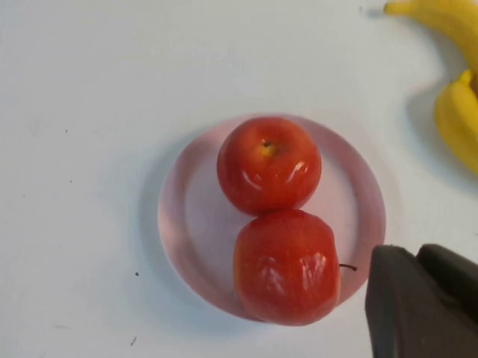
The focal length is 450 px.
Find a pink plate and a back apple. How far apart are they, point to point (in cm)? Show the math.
Pink plate: at (199, 224), depth: about 38.0 cm
Back apple: at (269, 162), depth: about 32.1 cm
Offset in the image plane: about 7.3 cm
Depth offset = 38.0 - 32.1 = 5.9 cm
Distance = sqrt(offset in the image plane^2 + depth offset^2) = sqrt(7.3^2 + 5.9^2) = 9.4 cm
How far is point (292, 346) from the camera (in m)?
0.342
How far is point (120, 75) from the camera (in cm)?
44.6
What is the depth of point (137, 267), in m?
0.367
